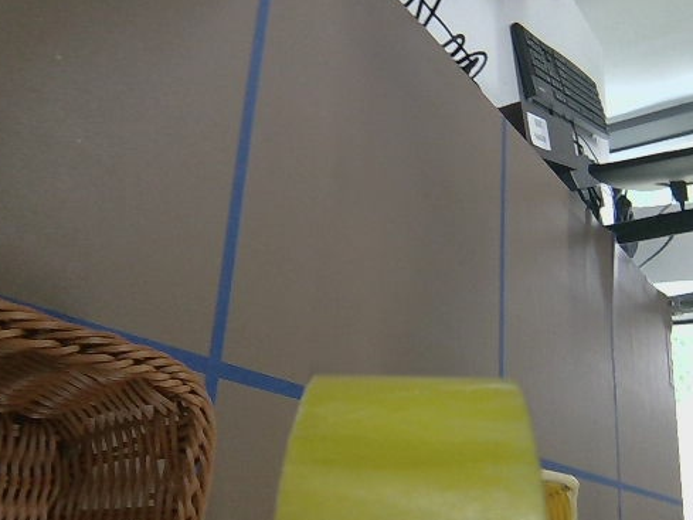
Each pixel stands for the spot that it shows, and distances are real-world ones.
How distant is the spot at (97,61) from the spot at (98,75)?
0.3 inches
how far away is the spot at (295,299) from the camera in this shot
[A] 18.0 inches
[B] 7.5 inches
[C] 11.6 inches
[A]
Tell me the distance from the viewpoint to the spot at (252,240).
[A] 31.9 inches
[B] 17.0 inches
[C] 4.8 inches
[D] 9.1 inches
[B]
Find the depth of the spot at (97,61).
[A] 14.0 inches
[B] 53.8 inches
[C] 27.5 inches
[A]
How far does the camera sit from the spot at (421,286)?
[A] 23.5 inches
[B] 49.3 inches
[A]
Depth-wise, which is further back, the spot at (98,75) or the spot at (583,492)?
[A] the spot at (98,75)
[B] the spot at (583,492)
[B]
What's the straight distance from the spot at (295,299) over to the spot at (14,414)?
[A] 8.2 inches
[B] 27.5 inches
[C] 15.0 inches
[A]
